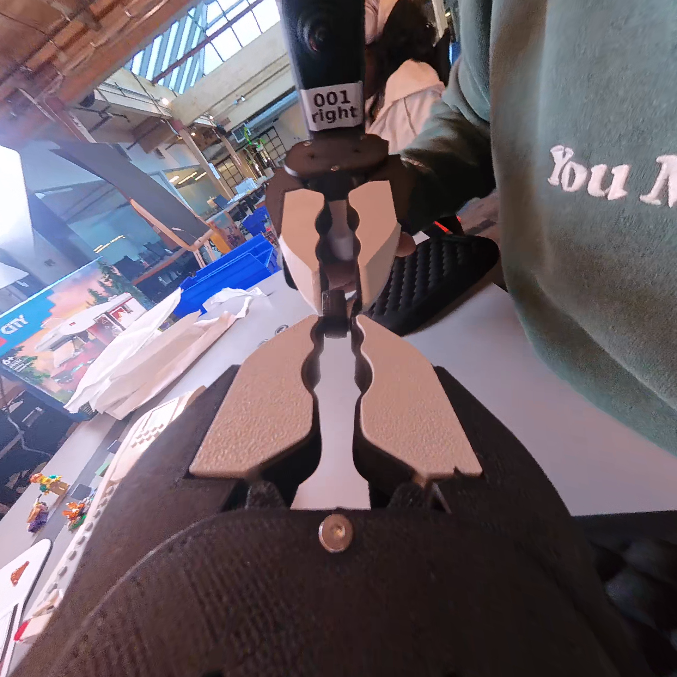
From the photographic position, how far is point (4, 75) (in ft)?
10.892

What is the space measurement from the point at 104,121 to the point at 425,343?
281.98 inches

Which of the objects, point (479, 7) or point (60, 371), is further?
point (60, 371)

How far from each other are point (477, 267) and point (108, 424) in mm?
636

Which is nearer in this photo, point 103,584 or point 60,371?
point 103,584

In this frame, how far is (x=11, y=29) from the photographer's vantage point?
9.899 ft

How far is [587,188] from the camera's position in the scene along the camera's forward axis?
13.4 centimetres

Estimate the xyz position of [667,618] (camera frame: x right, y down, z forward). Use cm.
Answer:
(11.1, 9.5, 9.6)

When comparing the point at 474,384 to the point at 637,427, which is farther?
the point at 474,384

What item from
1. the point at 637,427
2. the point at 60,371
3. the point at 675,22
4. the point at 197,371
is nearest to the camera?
the point at 675,22

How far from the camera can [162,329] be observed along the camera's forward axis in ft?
2.189

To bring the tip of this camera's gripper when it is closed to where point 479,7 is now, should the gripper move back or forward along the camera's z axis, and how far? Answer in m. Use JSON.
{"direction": "forward", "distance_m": 0.060}

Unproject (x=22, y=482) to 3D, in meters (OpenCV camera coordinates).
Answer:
(-1.780, 0.811, 1.599)

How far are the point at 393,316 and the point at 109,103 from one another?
682.5 centimetres

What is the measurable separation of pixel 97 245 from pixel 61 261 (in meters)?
0.544

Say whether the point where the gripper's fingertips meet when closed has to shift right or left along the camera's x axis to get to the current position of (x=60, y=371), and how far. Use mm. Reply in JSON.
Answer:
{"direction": "left", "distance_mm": 524}

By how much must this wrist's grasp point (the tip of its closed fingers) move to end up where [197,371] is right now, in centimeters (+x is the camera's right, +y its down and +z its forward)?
(-24.1, 6.6, 34.3)

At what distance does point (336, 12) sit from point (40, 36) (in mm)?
5656

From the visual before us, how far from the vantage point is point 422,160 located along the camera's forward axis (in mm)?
300

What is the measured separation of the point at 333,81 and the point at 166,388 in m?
0.507

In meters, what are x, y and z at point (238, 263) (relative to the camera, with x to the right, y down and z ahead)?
(-0.246, -0.184, 0.698)

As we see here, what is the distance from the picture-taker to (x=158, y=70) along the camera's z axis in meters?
4.896

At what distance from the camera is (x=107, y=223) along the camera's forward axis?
4764mm

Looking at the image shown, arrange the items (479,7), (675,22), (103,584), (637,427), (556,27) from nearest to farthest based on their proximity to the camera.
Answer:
(103,584)
(675,22)
(556,27)
(637,427)
(479,7)

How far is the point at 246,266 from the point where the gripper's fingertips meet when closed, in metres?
0.629

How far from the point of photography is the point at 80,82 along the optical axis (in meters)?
3.719

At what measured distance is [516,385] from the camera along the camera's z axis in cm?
20.3
